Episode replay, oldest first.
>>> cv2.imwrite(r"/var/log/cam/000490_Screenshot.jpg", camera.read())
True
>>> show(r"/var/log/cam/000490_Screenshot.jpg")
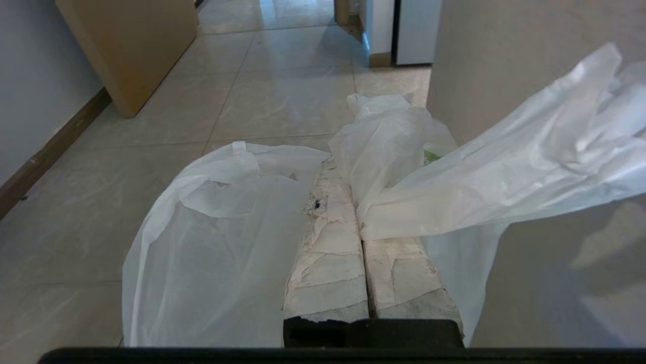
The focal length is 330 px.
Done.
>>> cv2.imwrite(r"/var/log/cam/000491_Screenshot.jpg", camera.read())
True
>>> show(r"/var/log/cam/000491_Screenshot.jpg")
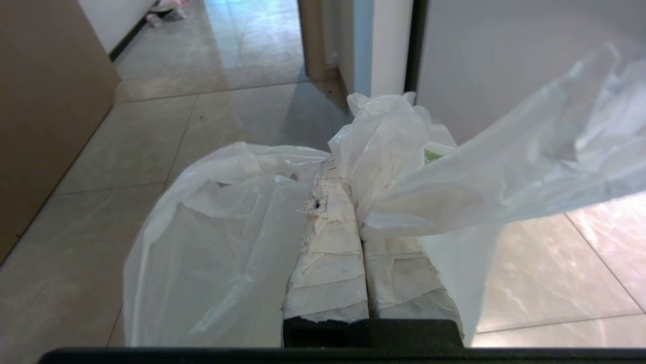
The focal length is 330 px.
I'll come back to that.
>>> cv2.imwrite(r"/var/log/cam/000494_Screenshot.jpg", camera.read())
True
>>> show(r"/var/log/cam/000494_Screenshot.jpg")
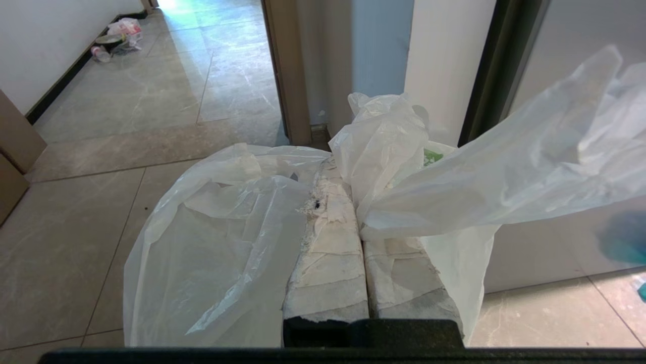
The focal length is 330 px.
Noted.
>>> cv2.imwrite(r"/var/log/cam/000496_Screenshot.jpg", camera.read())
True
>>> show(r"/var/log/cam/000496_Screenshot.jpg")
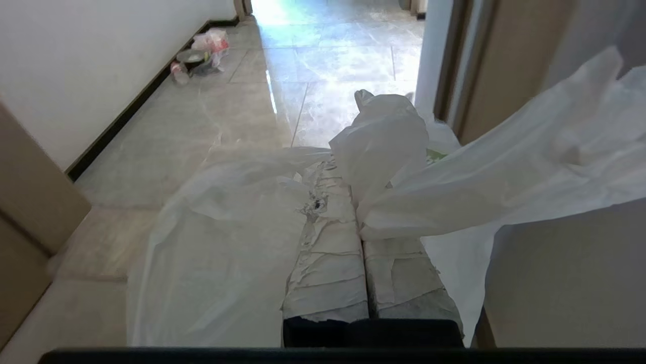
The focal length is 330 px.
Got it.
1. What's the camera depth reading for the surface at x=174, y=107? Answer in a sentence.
From where the picture was taken, the surface at x=174, y=107 is about 1.48 meters away.
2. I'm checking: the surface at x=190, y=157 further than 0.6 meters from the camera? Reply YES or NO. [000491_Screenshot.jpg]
YES
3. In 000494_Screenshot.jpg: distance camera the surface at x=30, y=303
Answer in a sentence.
Seen from the camera, the surface at x=30, y=303 lies at a depth of 0.83 meters.
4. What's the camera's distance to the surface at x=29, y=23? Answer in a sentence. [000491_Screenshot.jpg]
The distance between the lens and the surface at x=29, y=23 is 1.13 meters.
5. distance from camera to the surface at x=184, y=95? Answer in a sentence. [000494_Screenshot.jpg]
Measured from the camera, the surface at x=184, y=95 is 1.57 meters away.
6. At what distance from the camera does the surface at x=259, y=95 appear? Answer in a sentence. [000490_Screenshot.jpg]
Along the camera's viewing axis, the surface at x=259, y=95 is 1.53 meters out.
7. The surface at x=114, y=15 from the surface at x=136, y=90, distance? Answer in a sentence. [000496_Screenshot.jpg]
Between the surface at x=114, y=15 and the surface at x=136, y=90, the distance is 0.30 meters.
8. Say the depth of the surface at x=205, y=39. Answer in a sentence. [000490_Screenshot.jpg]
The surface at x=205, y=39 has a depth from the camera of 2.11 meters.
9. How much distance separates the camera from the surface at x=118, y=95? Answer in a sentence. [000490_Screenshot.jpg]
The surface at x=118, y=95 appears at a camera distance of 1.39 meters.
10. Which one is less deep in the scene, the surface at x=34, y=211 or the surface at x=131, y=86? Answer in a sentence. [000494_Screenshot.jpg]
Looking at the surface at x=34, y=211 and the surface at x=131, y=86, the camera sits closer to the surface at x=34, y=211.
